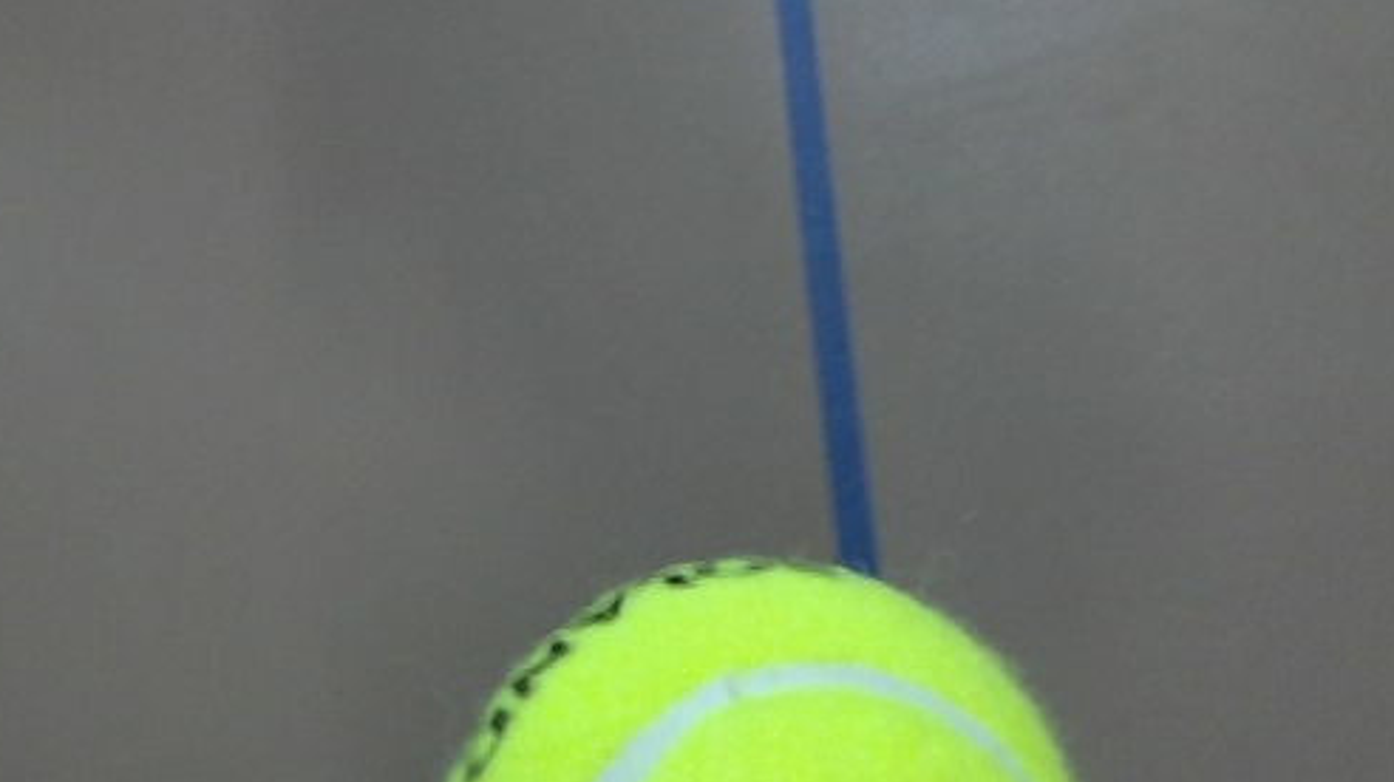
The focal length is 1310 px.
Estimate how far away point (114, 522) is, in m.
0.364
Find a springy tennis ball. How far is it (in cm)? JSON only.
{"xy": [755, 749], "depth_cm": 13.8}
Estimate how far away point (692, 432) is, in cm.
34.8
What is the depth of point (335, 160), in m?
0.382
